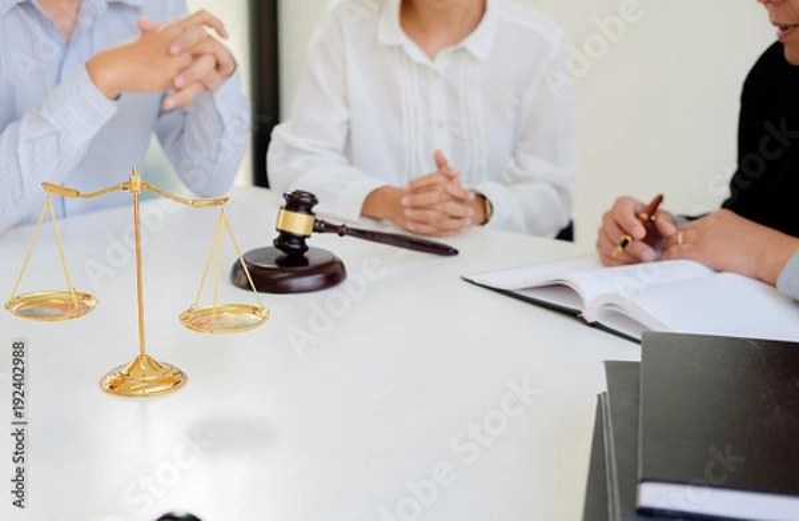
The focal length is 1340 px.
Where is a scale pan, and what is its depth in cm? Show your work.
Pixel: (224, 317)
Endpoints: (180, 320), (268, 316)
Span in pixels = sqrt((268 - 180)**2 + (320 - 316)**2) = 88 px
Physical span ~ 7.8 cm
Distance = focal length * physical span / span in pixels = 1340 * 7.8 / 88 = 118.8 cm
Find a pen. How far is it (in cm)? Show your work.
Pixel: (642, 220)
Endpoints: (614, 256), (662, 195)
Span in pixels = sqrt((662 - 614)**2 + (256 - 195)**2) = 78 px
Physical span ~ 9.1 cm
Distance = focal length * physical span / span in pixels = 1340 * 9.1 / 78 = 156.3 cm
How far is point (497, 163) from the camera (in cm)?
203.8
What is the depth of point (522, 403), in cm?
117.7
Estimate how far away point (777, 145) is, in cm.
173.3
